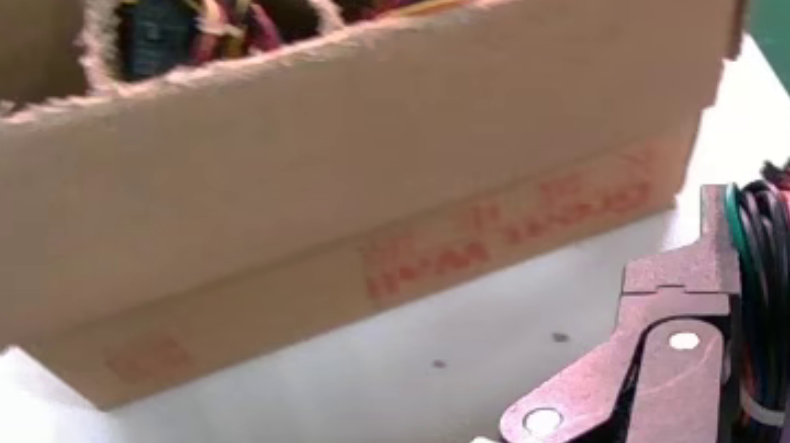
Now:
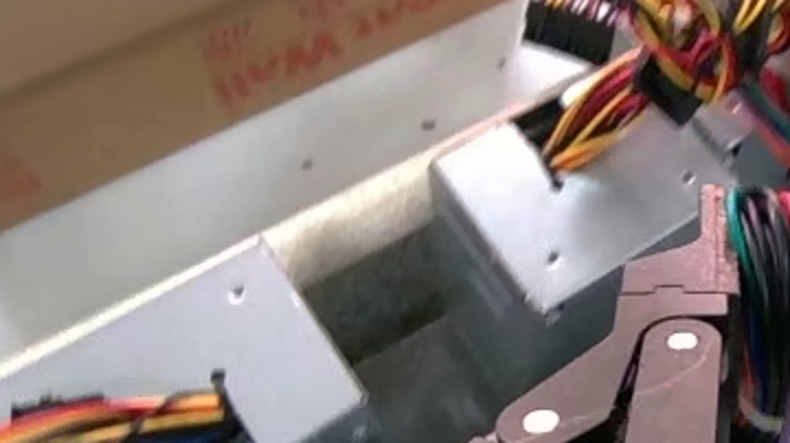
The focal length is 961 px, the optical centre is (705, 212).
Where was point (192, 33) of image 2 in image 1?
[355, 242]
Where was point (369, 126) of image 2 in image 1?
[503, 329]
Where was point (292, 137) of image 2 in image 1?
[429, 332]
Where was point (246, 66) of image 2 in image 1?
[399, 267]
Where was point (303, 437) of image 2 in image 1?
out of view
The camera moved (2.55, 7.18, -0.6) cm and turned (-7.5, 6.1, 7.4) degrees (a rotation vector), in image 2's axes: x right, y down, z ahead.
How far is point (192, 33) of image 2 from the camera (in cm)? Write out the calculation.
Same point in image 1: (355, 242)
Lens distortion: small
With the camera's turn undone = (355, 242) rotated by (7.5, -6.1, -7.4) degrees = (232, 169)
Shift in y = 169 - 33 = 136 px
Pixels from centre = 169 - 212 = -43 px
Depth = (focal length * move down - pixels from centre * move ahead) / shift = (961 * 7.18 - (-43) * (-0.6)) / 136 = (6899.98 - 25.8) / 136 = 6874.18 / 136 = 50.5 cm
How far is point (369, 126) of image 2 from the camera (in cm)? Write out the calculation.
Same point in image 1: (503, 329)
Lens distortion: small
With the camera's turn undone = (503, 329) rotated by (7.5, -6.1, -7.4) degrees = (405, 236)
Shift in y = 236 - 126 = 110 px
Pixels from centre = 236 - 212 = 24 px
Depth = (focal length * move down - pixels from centre * move ahead) / shift = (961 * 7.18 - 24 * (-0.6)) / 110 = (6899.98 - (-14.4)) / 110 = 6914.38 / 110 = 62.9 cm
